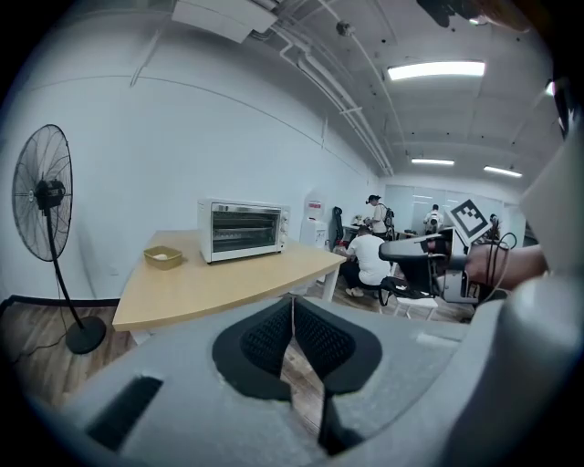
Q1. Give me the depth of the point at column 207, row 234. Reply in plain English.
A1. Looking through the camera, the point at column 207, row 234 is about 1.6 ft away.

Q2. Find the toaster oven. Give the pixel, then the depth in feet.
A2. column 243, row 230, 2.0 ft

